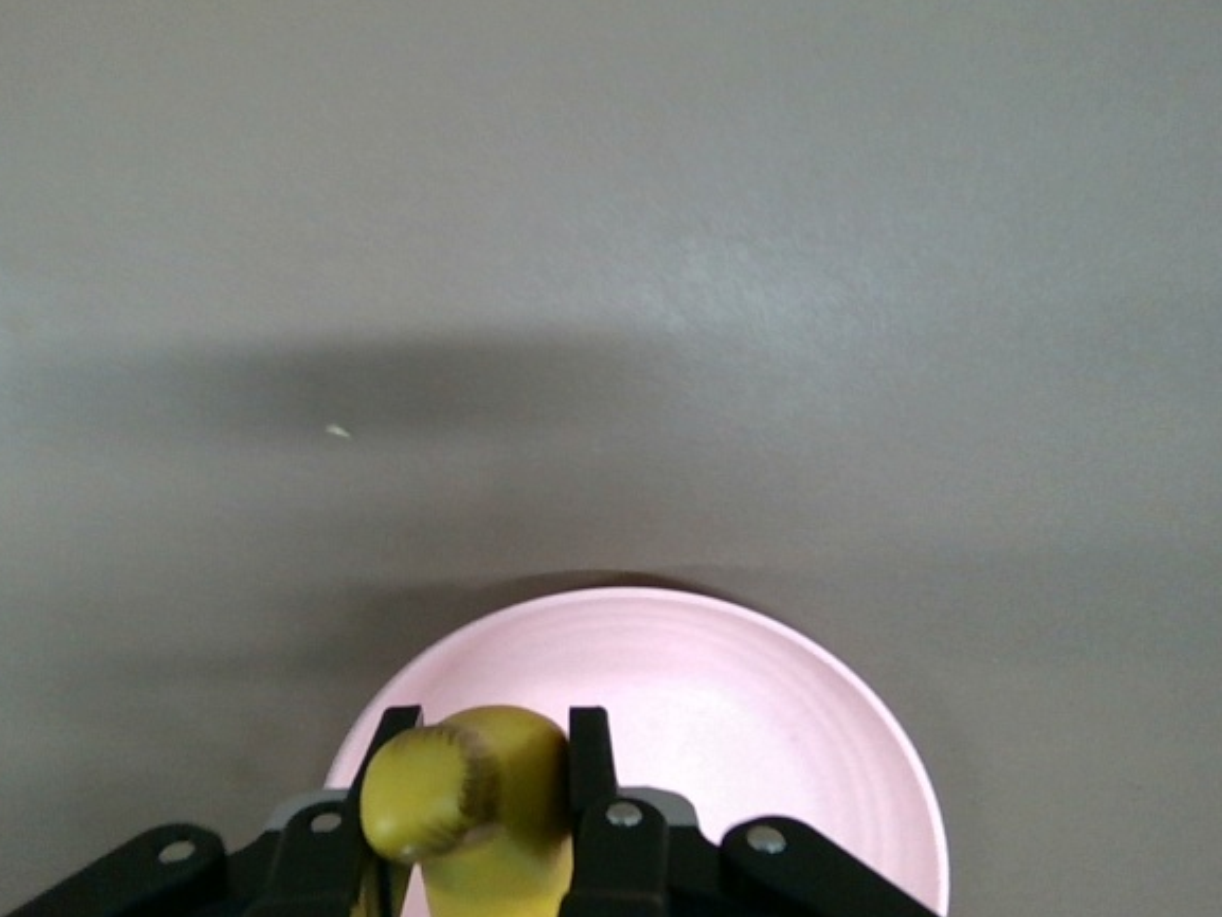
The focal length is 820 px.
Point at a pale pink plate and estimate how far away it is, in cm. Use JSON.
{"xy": [740, 716], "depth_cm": 26.0}
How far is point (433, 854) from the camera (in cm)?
12.1
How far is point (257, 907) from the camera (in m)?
0.09
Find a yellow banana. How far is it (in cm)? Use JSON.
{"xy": [466, 790], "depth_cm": 12.1}
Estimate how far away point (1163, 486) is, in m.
0.26
